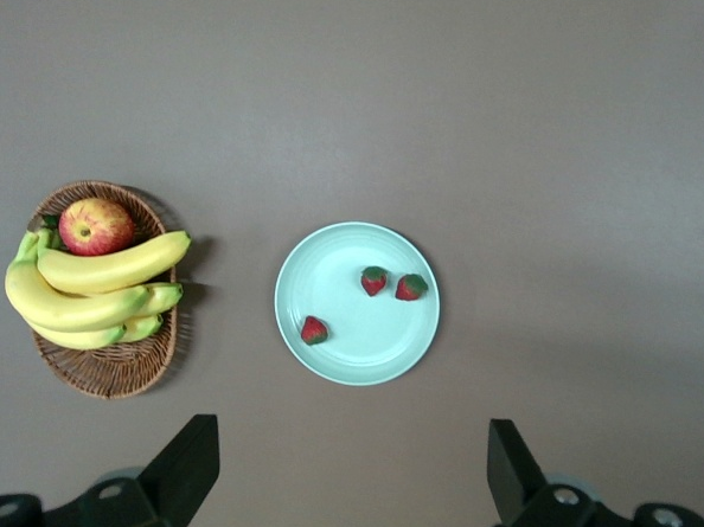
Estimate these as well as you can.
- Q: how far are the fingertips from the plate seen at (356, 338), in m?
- approx. 0.409 m
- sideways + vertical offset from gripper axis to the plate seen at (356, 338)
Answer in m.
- left: 0.024 m, then down: 0.056 m
